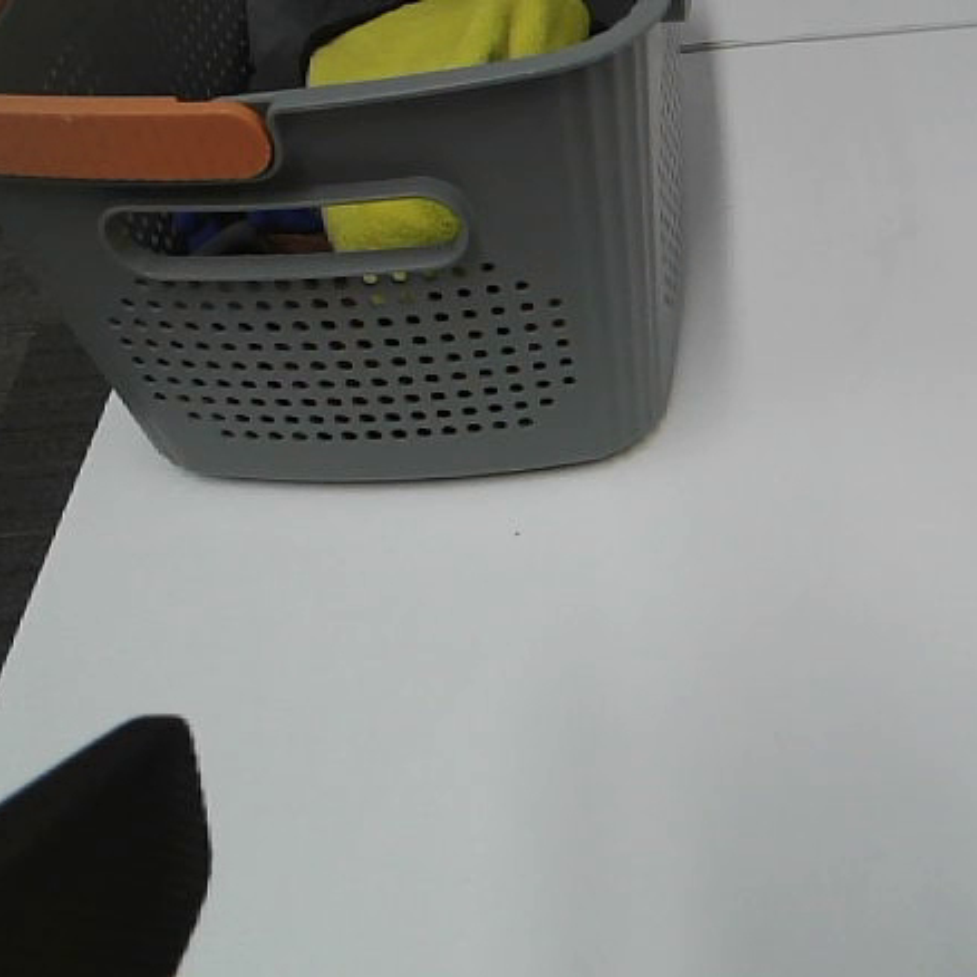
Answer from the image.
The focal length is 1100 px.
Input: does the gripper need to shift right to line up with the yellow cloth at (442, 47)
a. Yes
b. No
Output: b.
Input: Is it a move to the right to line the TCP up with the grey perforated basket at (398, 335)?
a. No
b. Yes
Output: a.
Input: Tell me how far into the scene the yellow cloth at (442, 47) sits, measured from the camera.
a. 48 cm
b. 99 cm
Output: a.
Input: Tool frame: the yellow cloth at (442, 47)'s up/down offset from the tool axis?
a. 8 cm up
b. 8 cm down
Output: a.
